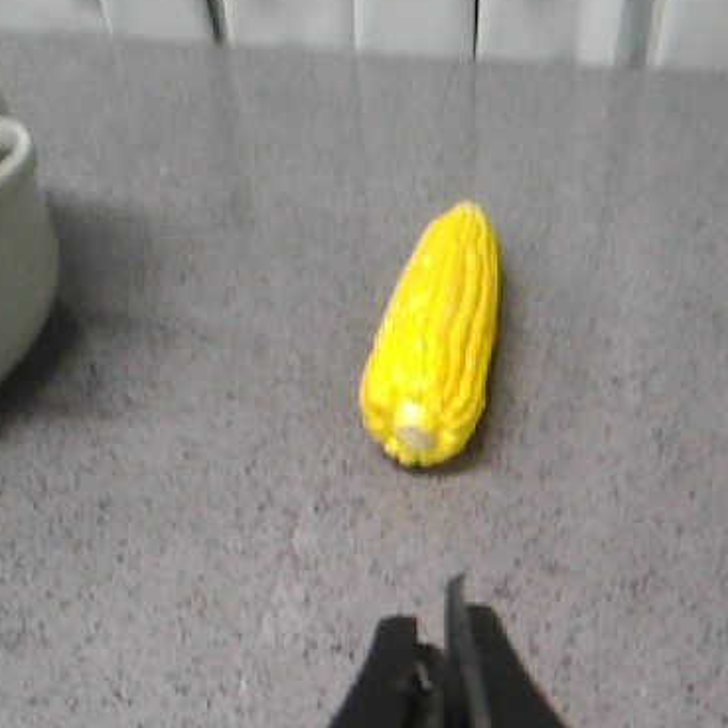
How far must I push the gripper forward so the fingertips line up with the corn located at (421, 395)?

261 millimetres

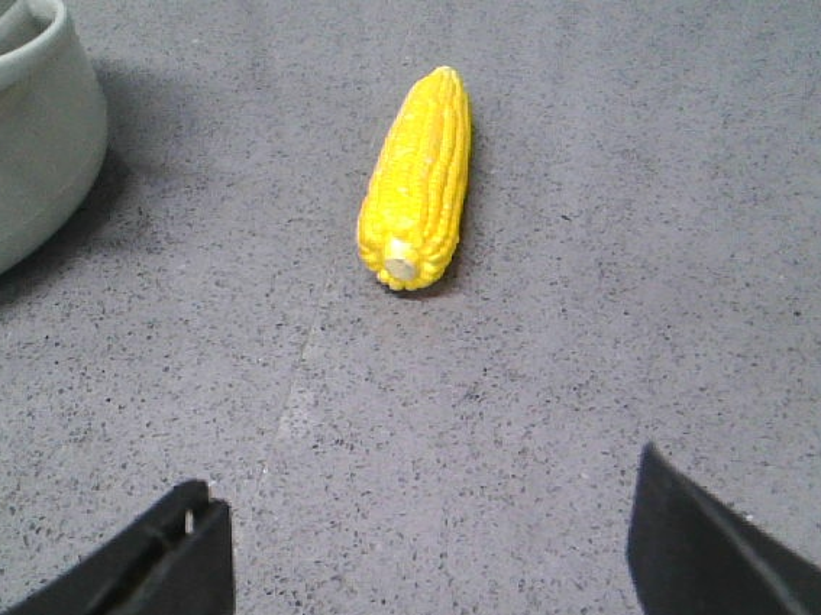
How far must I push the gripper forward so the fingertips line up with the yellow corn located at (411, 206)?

243 millimetres

